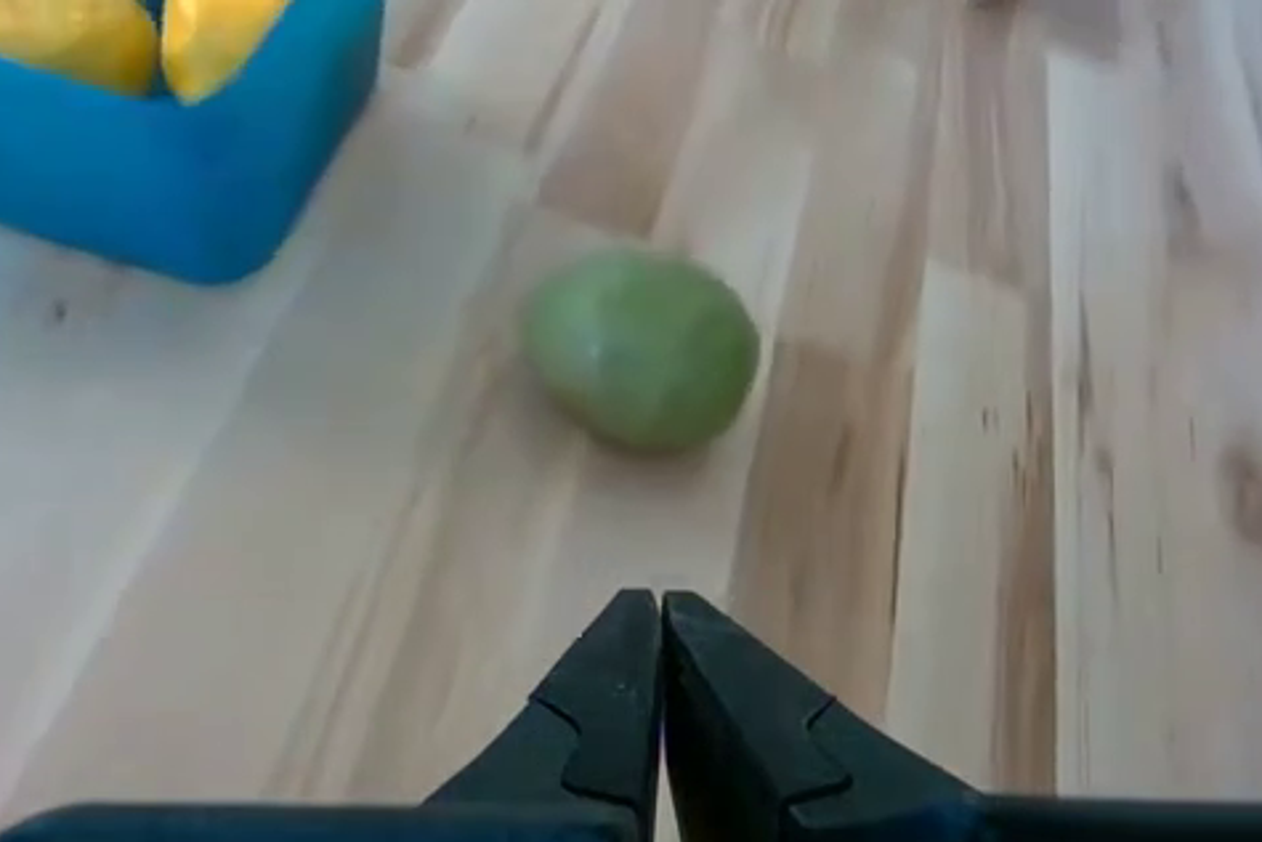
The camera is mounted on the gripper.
Input: Would a 1 inch slot accommodate the green fruit widthwise?
Output: no
Input: Taking depth into account, what's the distance between the blue bin at pixel (166,184) and the green fruit at pixel (638,328), in inches? A rough figure will do. Say it as you would aloud.
Output: four inches
